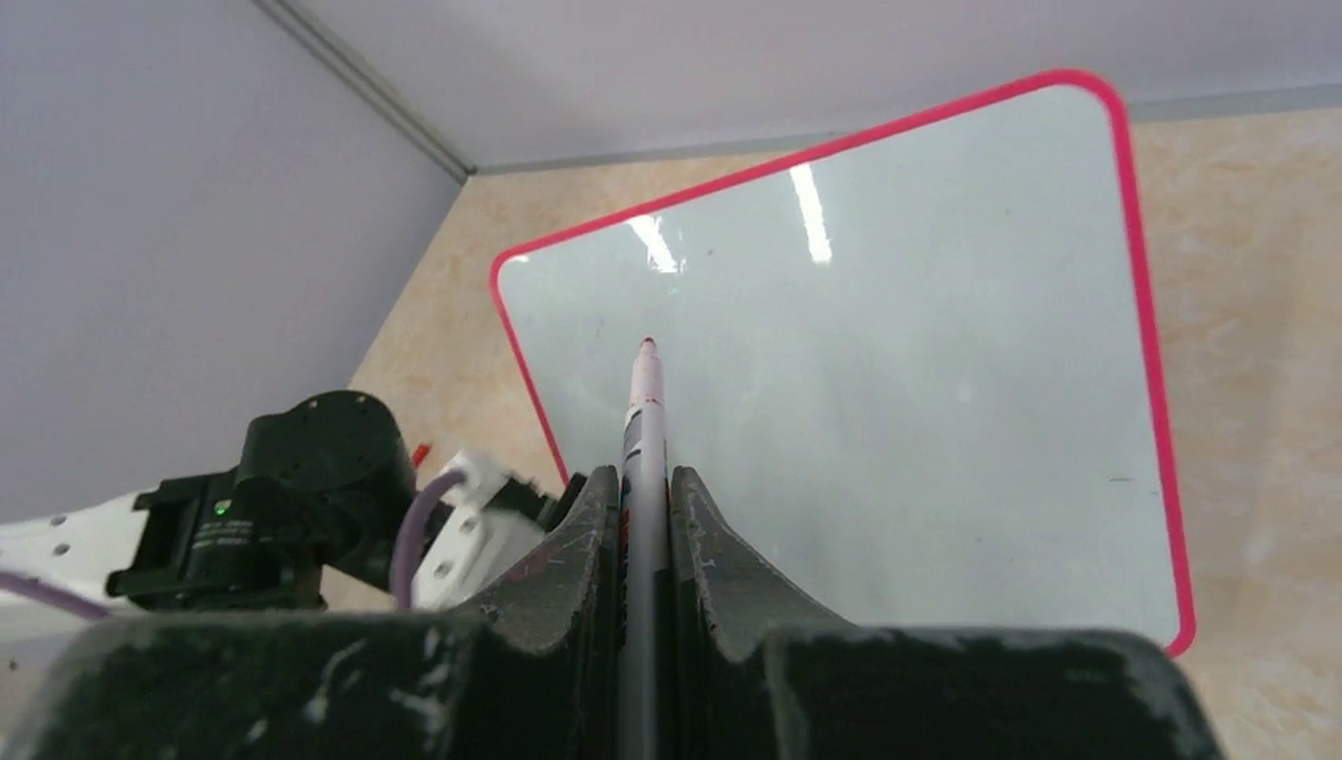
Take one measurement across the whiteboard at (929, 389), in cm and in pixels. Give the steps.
Physical size ≈ 33.0 cm
Opposite edges: (550, 444), (1157, 356)
Size in pixels = √((1157 − 550)² + (444 − 356)²) = 613 px
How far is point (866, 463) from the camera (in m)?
0.359
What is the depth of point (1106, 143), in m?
0.263
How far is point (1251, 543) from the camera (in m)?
0.352
